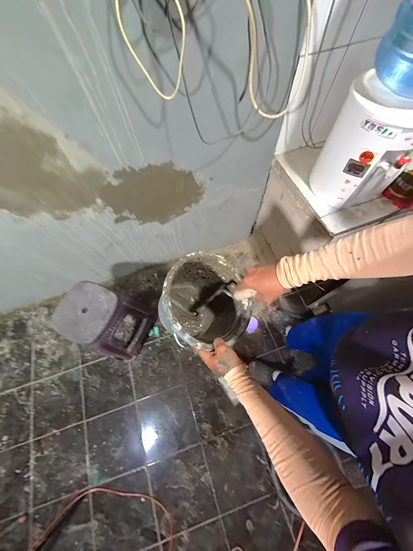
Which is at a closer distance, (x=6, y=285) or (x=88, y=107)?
(x=88, y=107)

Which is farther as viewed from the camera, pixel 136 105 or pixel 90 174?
pixel 90 174

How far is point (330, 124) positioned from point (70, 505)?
7.245ft

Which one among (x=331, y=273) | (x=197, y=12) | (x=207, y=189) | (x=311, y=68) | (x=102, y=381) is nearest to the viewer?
(x=331, y=273)

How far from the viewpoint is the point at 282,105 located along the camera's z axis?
0.768m

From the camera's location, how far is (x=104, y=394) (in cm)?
125.9

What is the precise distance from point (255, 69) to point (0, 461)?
2192 millimetres

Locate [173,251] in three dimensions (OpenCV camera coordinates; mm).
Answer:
(-239, -169, 1461)

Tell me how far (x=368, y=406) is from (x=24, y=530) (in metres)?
1.767

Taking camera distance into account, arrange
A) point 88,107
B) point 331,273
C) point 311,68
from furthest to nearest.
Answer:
point 311,68, point 88,107, point 331,273

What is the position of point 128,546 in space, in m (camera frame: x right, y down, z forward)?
(-0.376, 1.297, 0.983)

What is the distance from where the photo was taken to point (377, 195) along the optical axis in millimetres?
880

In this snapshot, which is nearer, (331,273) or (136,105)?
(331,273)

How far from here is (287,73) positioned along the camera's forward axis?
0.672 metres

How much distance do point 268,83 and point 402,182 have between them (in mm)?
618

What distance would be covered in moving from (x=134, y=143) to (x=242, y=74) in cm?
41.6

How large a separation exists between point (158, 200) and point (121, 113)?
387 mm

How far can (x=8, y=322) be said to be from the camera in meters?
1.474

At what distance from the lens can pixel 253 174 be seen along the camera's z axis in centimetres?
108.4

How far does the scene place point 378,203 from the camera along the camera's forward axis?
0.846m

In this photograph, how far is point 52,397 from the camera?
1.275m

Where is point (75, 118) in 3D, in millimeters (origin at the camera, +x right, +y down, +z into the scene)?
(-397, -476, 620)

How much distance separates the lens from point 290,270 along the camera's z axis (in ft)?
1.310
